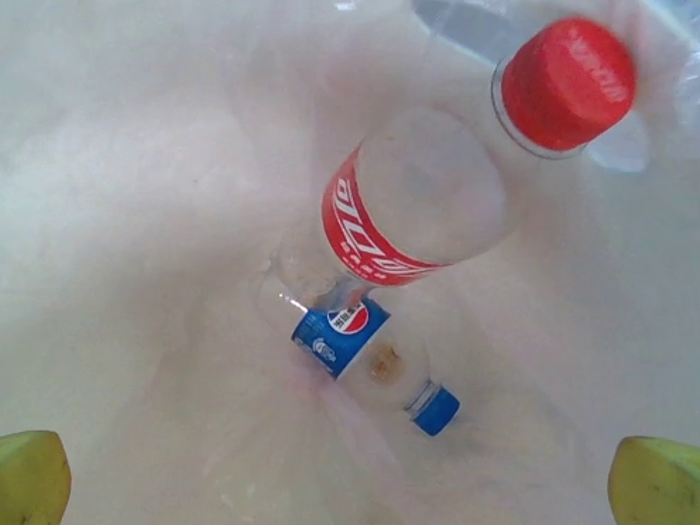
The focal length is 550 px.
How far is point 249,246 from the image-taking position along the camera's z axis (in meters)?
0.362

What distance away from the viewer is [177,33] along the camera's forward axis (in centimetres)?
18.5

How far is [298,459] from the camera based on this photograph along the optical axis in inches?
15.59

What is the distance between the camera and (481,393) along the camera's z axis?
400 millimetres

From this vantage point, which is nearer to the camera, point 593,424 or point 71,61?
point 71,61

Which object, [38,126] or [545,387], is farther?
[545,387]

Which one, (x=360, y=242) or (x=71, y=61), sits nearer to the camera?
(x=71, y=61)

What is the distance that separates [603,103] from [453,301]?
0.284m

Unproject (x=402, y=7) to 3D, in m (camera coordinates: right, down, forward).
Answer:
(0.018, -0.087, 0.187)

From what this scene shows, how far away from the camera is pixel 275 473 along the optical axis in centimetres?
39.4

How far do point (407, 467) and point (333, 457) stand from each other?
0.173 feet

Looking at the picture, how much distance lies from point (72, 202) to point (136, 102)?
51 mm

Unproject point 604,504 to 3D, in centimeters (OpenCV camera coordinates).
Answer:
(17.5, 16.6, 38.1)

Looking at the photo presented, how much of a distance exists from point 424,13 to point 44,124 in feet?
0.442

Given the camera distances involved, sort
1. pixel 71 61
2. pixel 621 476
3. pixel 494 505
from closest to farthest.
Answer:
pixel 621 476 → pixel 71 61 → pixel 494 505

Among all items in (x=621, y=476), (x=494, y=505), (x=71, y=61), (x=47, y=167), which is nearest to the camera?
(x=621, y=476)

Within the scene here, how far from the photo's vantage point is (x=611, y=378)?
1.307 ft

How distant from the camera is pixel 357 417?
1.313 ft

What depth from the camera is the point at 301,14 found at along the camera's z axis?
0.193m

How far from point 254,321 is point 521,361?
195 mm

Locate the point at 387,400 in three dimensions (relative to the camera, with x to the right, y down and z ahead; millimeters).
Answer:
(27, 100, 402)

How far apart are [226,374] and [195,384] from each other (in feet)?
0.078

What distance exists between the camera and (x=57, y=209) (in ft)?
0.701
